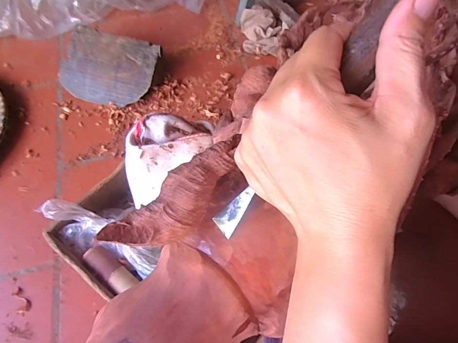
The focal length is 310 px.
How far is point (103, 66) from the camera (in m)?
0.634
